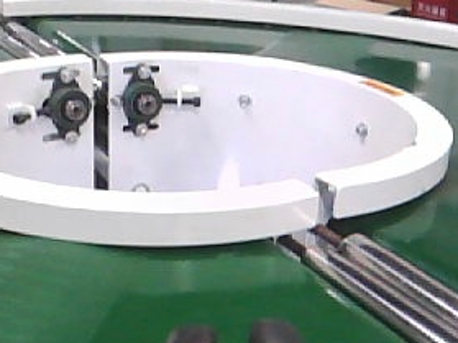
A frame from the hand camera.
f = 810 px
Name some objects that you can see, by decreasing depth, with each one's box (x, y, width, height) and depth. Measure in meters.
1. black metal valve: [120, 64, 44, 72], 1.179 m
2. black metal valve: [36, 71, 56, 68], 1.113 m

